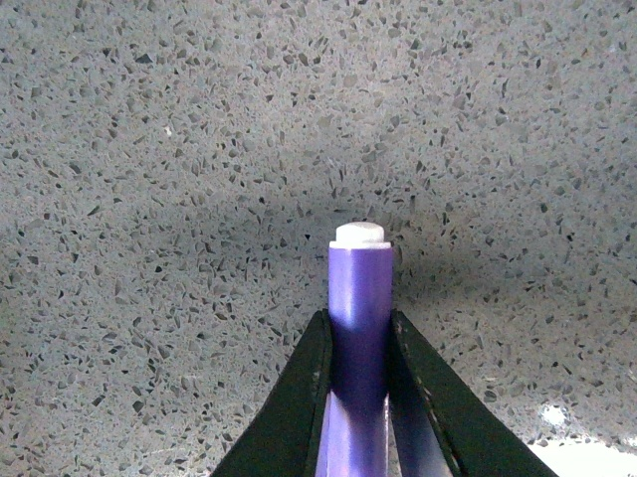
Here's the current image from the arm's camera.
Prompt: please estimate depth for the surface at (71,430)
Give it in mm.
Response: 108 mm

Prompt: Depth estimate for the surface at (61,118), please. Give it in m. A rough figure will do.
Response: 0.11 m

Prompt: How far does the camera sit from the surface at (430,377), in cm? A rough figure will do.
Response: 7 cm

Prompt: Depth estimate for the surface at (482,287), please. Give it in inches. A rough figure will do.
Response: 4 in

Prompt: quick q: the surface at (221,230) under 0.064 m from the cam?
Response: Nope

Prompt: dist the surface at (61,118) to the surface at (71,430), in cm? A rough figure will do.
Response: 9 cm

